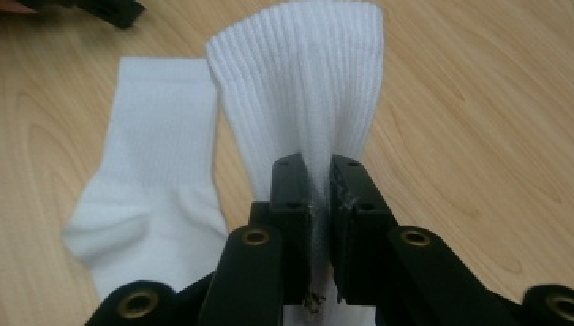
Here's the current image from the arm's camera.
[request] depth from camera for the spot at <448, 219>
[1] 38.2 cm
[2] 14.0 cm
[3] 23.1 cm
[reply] 3
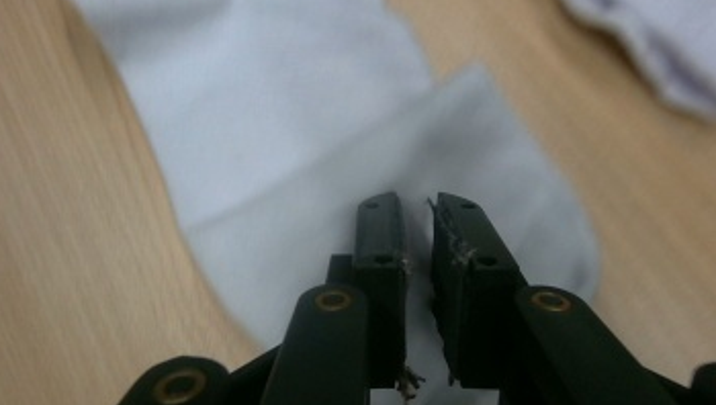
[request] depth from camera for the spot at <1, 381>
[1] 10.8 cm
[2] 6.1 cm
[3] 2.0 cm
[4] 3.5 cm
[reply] 1
